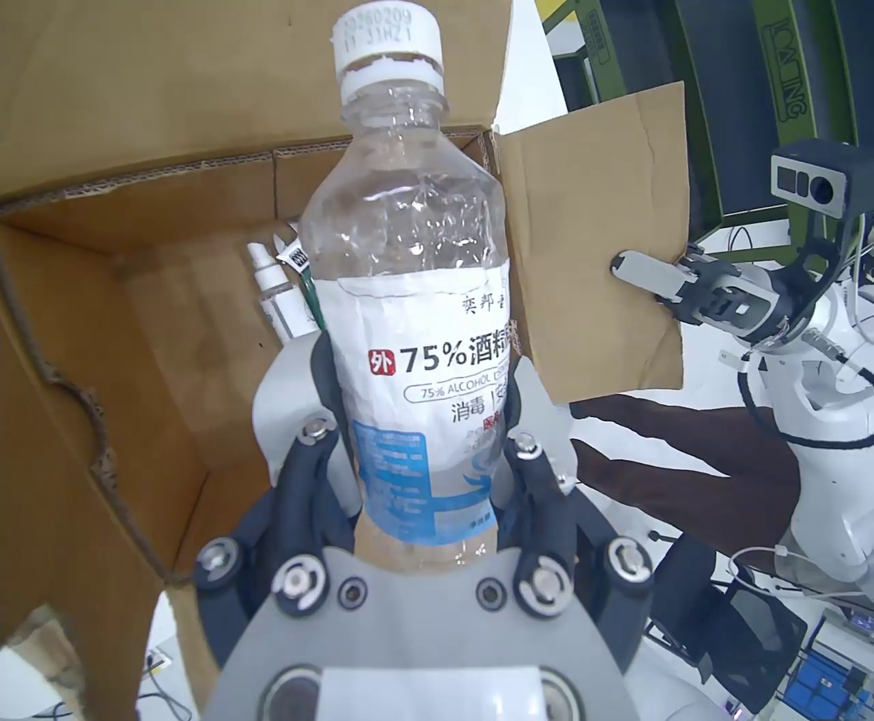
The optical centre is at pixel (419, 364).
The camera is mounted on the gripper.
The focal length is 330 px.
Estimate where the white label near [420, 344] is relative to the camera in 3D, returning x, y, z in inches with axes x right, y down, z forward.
(0.0, -0.2, 3.7)

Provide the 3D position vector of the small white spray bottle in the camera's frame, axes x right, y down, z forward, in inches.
(-5.6, -2.6, 12.6)

